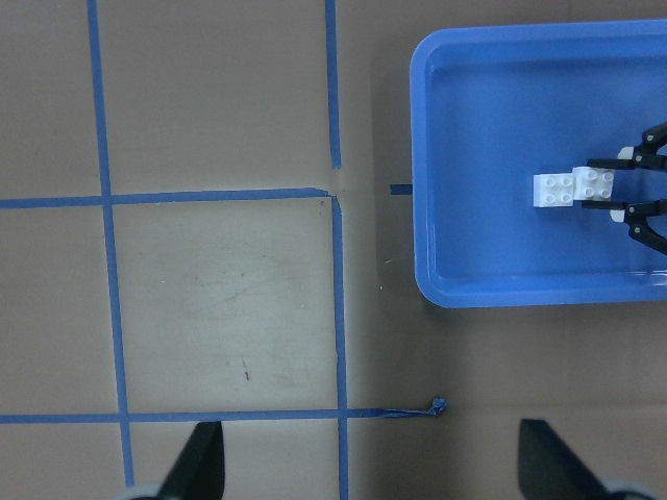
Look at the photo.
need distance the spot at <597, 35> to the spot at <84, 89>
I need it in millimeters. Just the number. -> 505
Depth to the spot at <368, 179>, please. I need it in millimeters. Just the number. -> 499
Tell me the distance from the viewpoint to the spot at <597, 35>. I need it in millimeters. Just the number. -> 447
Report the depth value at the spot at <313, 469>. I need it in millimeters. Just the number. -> 536
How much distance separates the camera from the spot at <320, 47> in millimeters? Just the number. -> 485
